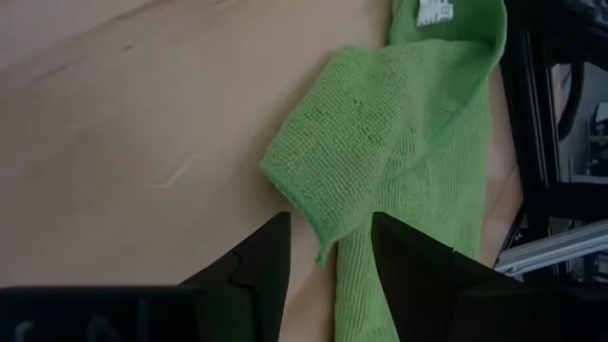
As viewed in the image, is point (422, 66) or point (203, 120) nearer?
point (203, 120)

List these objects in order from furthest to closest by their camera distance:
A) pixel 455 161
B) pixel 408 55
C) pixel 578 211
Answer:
pixel 578 211 → pixel 455 161 → pixel 408 55

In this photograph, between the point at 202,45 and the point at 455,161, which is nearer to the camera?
the point at 202,45

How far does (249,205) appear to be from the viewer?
130 millimetres

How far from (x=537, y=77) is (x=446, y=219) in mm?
225

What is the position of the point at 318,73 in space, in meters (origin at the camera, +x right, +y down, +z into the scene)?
(0.006, -0.048, 0.148)

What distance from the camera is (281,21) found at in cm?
13.2

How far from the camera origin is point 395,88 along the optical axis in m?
0.150

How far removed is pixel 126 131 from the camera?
0.098 meters

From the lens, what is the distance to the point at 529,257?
0.318 meters

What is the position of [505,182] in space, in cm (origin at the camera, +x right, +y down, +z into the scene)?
(21.5, 0.9, 32.9)

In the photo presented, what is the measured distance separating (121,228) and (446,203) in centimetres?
17.8

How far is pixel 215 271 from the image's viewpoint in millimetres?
63

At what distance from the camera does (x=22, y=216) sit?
0.084 m

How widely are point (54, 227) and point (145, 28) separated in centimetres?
6.7

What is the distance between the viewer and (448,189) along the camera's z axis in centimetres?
19.5

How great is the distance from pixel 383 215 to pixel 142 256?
0.083 meters

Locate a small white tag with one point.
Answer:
(436,11)
